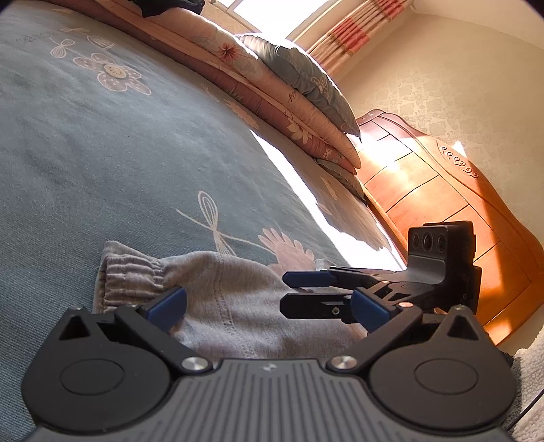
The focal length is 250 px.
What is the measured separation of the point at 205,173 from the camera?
33.2 centimetres

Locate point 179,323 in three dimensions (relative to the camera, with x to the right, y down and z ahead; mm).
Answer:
(-50, 52, 129)

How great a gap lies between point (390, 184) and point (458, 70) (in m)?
1.27

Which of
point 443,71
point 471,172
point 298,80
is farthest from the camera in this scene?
point 443,71

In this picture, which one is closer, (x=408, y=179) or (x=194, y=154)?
(x=194, y=154)

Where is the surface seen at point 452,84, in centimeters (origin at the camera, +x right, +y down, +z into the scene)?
(138.2, -109.8, 129.9)

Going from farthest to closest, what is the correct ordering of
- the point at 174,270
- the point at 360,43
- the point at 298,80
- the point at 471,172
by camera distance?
the point at 360,43 → the point at 471,172 → the point at 298,80 → the point at 174,270

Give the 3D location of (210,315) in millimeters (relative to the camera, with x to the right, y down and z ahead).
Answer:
(-36, 53, 148)

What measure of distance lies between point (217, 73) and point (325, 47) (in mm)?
1829

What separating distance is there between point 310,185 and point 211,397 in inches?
26.95

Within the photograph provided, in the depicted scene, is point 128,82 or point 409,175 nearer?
point 128,82

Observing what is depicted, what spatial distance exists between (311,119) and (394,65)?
5.420 feet

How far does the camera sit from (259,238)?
0.32m

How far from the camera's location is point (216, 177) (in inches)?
13.70

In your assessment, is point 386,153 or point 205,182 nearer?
point 205,182

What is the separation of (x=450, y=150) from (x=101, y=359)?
5.496 ft

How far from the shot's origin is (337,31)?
1.84 metres

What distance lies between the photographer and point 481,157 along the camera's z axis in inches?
41.39

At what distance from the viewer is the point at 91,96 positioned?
0.24m

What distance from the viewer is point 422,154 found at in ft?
4.21

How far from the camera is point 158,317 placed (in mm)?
104

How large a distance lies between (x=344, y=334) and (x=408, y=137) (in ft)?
5.31

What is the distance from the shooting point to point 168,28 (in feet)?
2.03
